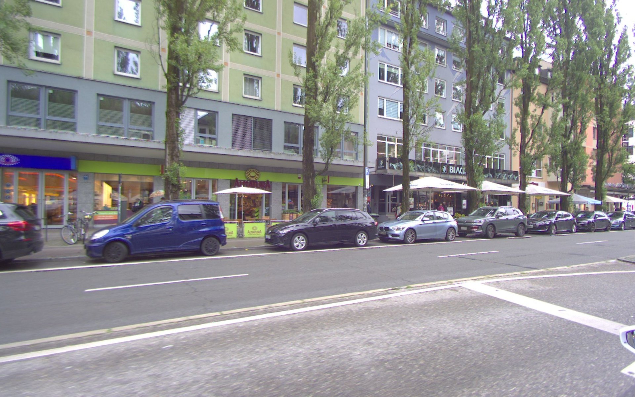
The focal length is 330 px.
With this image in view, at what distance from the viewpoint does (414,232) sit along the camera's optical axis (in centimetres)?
1413

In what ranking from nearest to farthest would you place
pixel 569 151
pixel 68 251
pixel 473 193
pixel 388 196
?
pixel 68 251, pixel 473 193, pixel 388 196, pixel 569 151

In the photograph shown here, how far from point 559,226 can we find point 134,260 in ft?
76.9

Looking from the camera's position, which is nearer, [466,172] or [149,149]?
[149,149]

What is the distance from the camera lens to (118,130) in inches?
720

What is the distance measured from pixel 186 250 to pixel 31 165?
1173 cm

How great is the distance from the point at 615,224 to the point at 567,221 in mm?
7685

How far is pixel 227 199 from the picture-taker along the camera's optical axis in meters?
21.0

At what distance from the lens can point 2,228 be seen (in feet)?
24.9

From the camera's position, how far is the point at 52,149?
16.7m

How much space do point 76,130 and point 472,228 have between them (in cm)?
2130

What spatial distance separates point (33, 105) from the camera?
54.2ft

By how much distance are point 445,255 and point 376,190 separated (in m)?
20.1

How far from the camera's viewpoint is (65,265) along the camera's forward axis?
8.00 metres

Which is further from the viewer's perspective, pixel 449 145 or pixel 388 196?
pixel 449 145

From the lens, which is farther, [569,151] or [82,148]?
[569,151]

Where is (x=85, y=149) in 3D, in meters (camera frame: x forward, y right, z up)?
(17.28, -12.44, 2.61)

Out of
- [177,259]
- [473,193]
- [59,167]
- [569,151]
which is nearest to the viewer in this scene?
[177,259]

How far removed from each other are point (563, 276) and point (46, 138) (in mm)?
20469

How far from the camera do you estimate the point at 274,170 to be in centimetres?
2255

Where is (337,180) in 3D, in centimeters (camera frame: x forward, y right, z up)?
(2514, 139, 149)

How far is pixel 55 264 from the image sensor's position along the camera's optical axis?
8.03 metres

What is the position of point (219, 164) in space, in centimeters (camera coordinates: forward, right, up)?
(2079, -643, 225)
